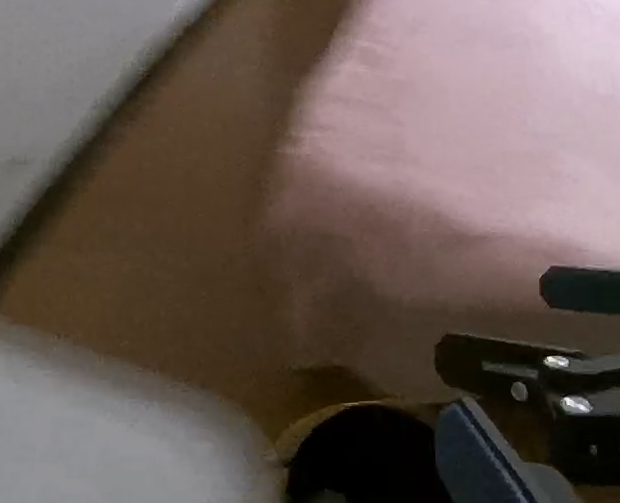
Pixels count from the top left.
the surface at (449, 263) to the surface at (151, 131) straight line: 950 millimeters
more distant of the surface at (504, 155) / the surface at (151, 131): the surface at (151, 131)
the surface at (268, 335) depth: 1010 millimeters
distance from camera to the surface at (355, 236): 647 millimeters
